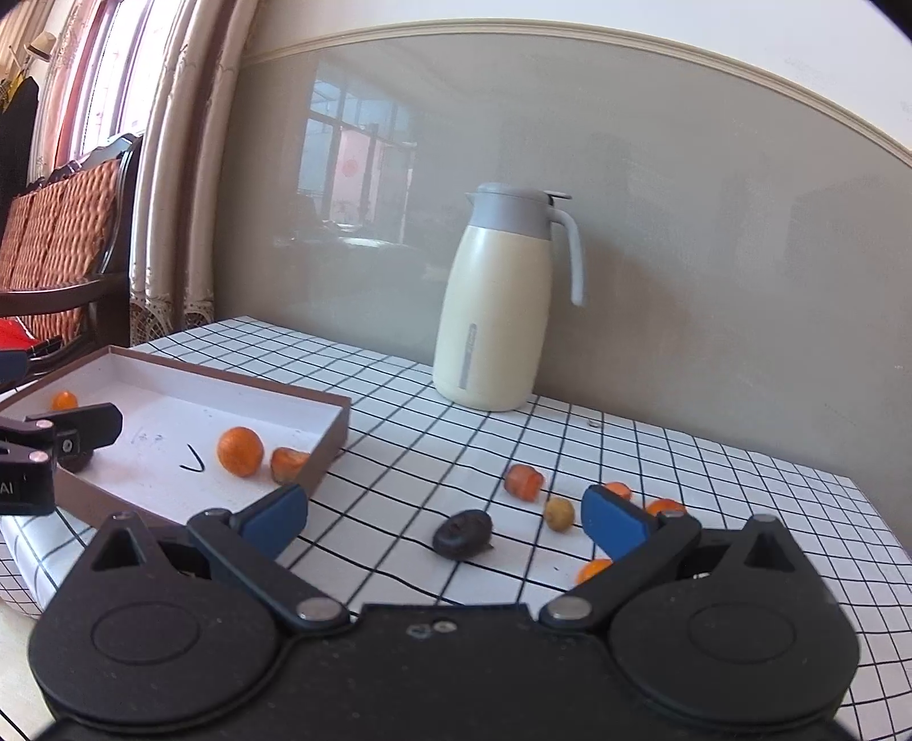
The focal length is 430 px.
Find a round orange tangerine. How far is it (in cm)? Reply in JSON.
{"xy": [240, 451], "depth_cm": 30.7}
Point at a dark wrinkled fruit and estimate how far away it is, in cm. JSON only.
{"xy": [462, 532], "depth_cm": 27.8}
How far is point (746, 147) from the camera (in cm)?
41.5
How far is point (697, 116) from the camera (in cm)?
42.9
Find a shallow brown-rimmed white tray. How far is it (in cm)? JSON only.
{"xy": [337, 425], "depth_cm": 36.1}
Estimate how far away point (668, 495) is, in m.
0.39
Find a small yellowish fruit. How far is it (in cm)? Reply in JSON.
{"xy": [559, 513], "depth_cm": 31.8}
